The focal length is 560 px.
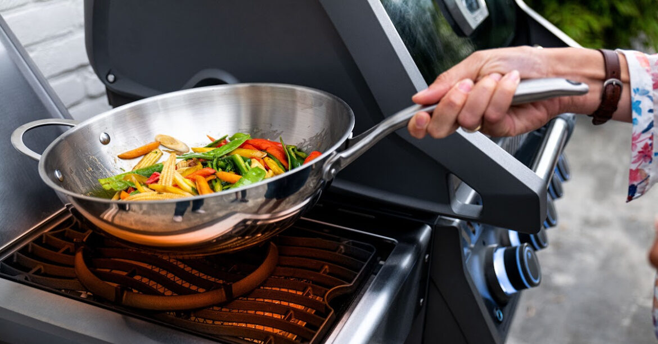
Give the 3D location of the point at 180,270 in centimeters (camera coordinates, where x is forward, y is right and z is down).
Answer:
(73, -20, 13)

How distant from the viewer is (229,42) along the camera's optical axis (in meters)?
0.88

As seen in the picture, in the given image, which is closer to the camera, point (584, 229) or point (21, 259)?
point (21, 259)

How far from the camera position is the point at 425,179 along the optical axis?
812 mm

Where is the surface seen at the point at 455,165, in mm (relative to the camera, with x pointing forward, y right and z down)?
(766, 174, -9)

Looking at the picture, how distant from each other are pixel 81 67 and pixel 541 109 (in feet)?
3.78

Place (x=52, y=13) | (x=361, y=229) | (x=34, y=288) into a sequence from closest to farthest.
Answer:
(x=34, y=288)
(x=361, y=229)
(x=52, y=13)

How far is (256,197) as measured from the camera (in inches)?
23.5

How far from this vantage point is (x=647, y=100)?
32.6 inches

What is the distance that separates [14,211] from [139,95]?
0.30 meters

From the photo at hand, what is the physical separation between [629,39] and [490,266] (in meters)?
3.03

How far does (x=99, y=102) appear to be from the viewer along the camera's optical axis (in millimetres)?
1523

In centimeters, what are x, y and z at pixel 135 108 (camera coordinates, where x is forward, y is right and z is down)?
(82, -28, -9)

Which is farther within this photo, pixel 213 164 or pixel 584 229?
pixel 584 229

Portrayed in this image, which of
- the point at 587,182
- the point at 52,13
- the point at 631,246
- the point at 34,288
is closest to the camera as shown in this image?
the point at 34,288

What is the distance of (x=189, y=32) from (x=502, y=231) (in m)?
0.67

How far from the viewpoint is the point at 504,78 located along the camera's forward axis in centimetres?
66

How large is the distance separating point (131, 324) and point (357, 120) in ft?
1.37

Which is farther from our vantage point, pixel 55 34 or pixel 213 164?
pixel 55 34

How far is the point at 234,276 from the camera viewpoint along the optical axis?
2.38ft

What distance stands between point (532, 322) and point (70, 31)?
1738 millimetres

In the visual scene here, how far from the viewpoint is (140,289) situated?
709mm

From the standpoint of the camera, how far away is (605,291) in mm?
2139
